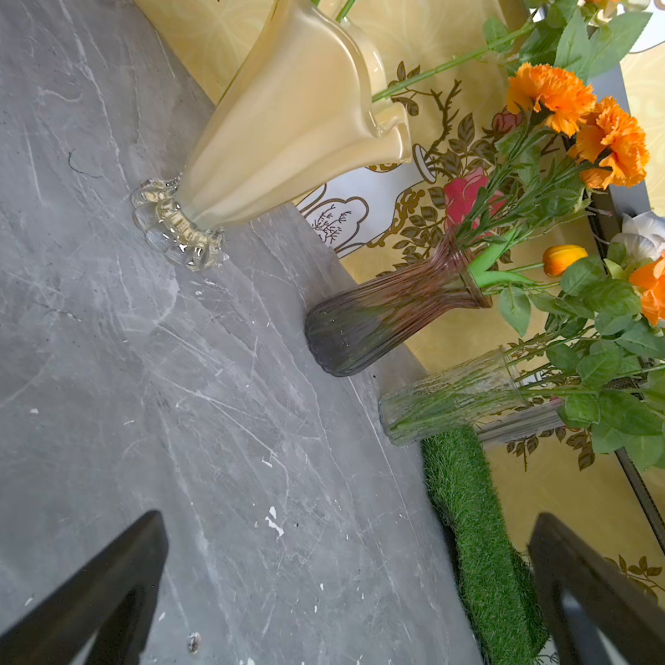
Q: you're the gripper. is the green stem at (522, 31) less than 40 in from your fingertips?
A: yes
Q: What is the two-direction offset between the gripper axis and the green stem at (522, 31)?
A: 6.7 in right, then 6.3 in up
